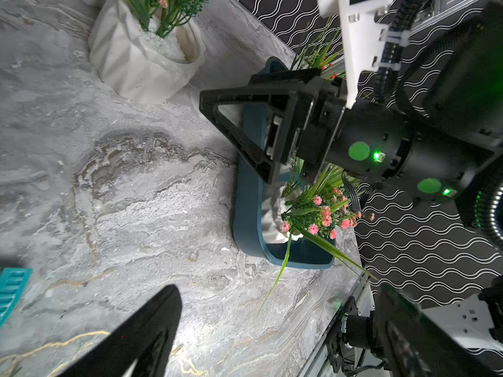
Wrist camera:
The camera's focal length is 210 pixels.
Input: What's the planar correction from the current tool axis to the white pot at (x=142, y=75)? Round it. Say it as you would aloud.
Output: Fourteen centimetres to the left; eight centimetres up.
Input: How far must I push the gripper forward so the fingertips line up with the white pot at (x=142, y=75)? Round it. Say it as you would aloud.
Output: Eighteen centimetres.
